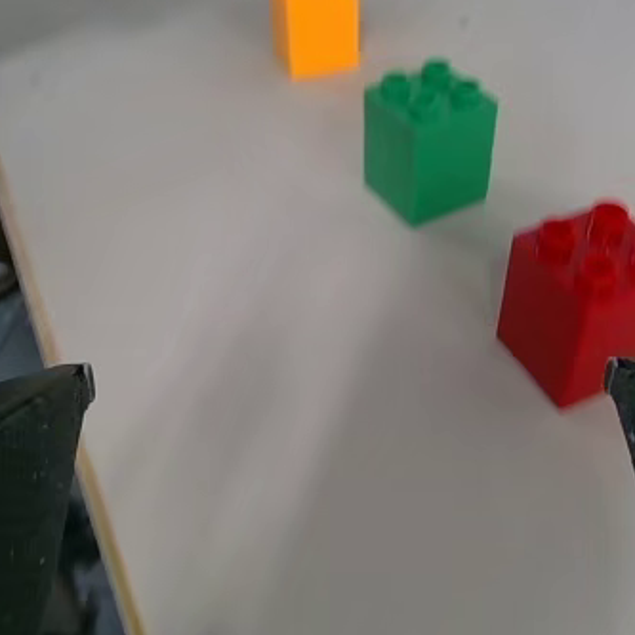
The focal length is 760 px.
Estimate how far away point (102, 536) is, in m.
0.175
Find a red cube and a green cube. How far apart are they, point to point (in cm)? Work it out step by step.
Red cube: pixel (594, 286), depth ≈ 16.9 cm
Green cube: pixel (430, 121), depth ≈ 22.6 cm
Offset across the image ≈ 6.0 cm
Depth offset = 22.6 − 16.9 = 5.7 cm
Straight-line distance = √(offset across the image² + depth offset²) = √(6.0² + 5.7²) = 8.3 cm
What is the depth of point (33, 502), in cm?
8.3
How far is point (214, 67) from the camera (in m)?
0.333
